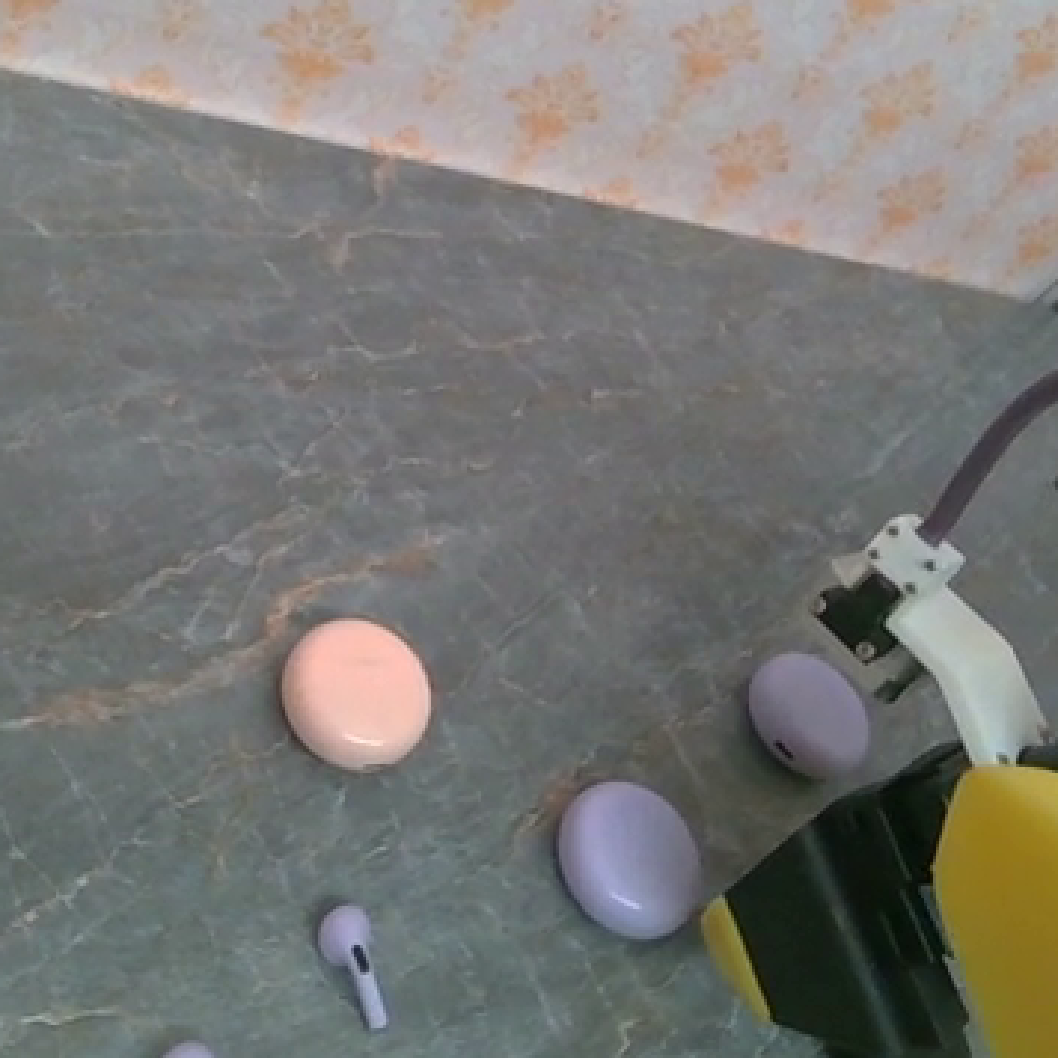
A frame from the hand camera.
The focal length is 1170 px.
To set a sponge in the same half of the image as the lilac earbud located at [352, 961], should the robot put it in the left or right half?
a. right b. left
b
Would a gripper entering from the right border of the photo reach the round pink case located at [358, 693] sooner than one entering from the left border?
a. no b. yes
a
Rotate the picture 90 degrees clockwise: which edge, top or bottom, is the round pink case located at [358, 693] now closer to?
a. top b. bottom
a
